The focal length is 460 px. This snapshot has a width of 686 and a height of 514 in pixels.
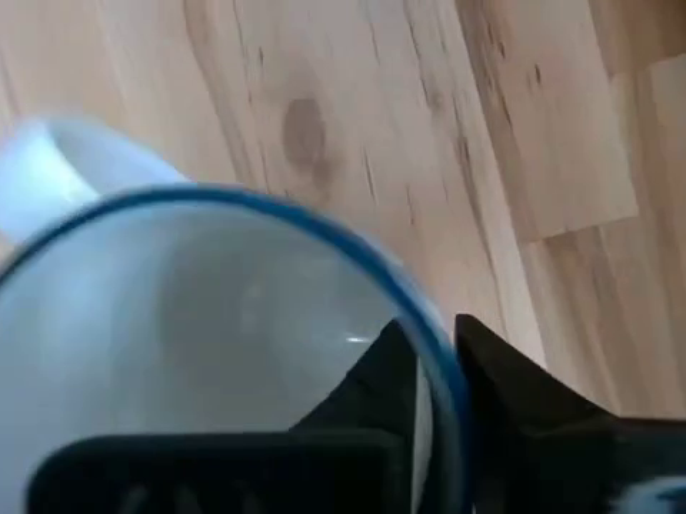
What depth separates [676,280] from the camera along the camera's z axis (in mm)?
152

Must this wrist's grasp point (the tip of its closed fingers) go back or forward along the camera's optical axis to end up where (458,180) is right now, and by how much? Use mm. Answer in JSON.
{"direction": "forward", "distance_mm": 58}

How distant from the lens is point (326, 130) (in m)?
0.174

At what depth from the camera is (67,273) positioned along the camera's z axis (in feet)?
0.284

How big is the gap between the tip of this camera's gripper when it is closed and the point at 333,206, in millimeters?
82

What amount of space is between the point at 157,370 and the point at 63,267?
0.032 m

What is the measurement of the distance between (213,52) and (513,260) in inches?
5.39

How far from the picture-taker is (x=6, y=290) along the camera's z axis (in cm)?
8.2

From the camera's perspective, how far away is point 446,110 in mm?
165

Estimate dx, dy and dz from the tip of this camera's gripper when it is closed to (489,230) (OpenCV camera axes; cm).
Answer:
(3.2, -2.9, 5.7)

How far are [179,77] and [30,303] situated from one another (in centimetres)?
12.6

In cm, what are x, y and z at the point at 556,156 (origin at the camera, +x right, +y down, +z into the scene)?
(7.6, -3.6, 15.8)

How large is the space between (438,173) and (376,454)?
143 millimetres

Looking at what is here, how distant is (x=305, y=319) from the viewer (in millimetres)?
122

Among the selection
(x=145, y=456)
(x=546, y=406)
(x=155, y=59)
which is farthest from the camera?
(x=155, y=59)

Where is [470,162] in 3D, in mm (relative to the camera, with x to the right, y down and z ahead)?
(46, -34, 164)

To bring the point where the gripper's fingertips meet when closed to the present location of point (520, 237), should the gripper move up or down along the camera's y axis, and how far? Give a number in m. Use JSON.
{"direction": "up", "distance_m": 0.026}

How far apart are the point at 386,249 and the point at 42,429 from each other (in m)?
0.115

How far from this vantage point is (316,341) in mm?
124

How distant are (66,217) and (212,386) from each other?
0.053 meters

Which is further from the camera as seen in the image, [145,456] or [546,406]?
[546,406]

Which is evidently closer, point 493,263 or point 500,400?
point 500,400

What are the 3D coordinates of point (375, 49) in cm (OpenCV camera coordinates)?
(1.2, -7.6, 16.8)

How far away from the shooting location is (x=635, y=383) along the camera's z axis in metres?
0.157

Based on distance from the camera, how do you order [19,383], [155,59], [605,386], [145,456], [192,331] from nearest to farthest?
[145,456]
[19,383]
[192,331]
[605,386]
[155,59]

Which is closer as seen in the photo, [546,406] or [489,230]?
[546,406]

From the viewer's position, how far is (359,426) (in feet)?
0.198
